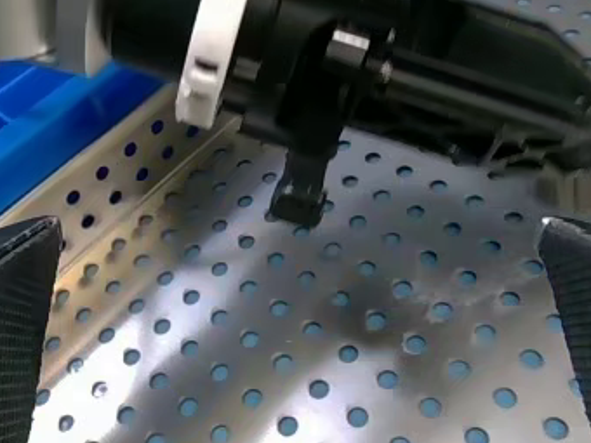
(1) Guess how far the spot at (546, 419) is from the lens.
Solution: Around 200 mm.
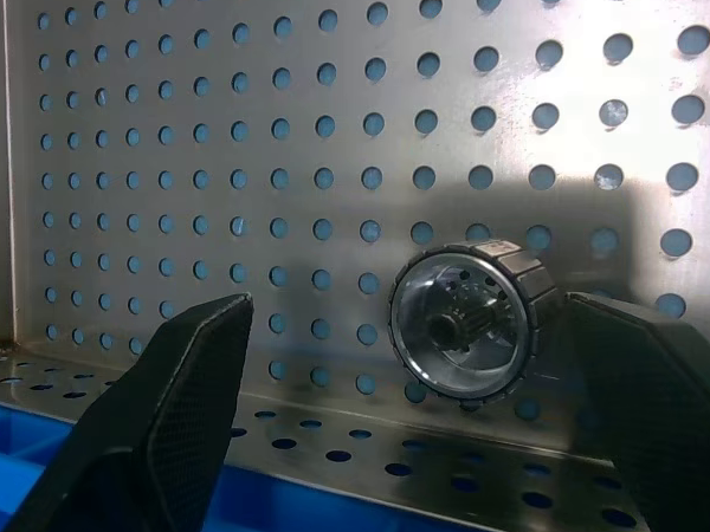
(2) Guess how far the spot at (647, 508) is from the lens.
Solution: Around 73 mm.
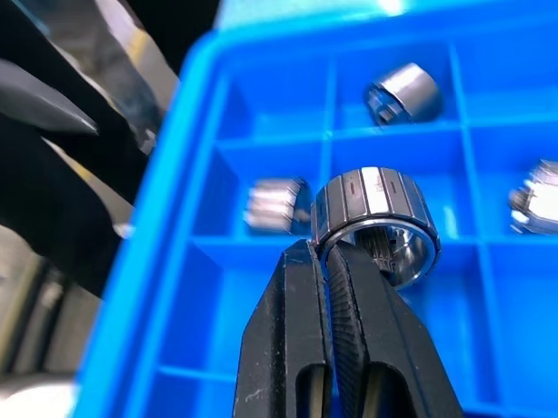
(3) Guess how far the spot at (119, 346) is from the lens.
Solution: Around 113 mm.
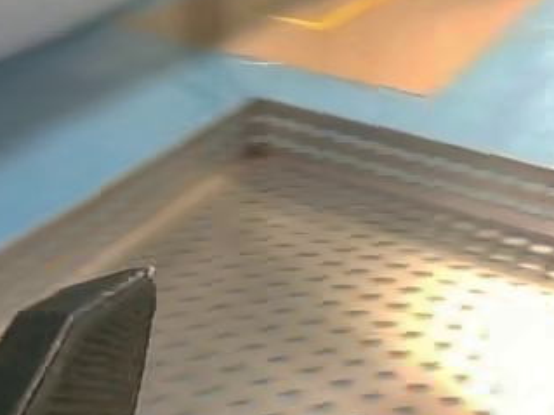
(4) Guess how far the spot at (54, 301) is from the lens.
Solution: Around 85 mm.
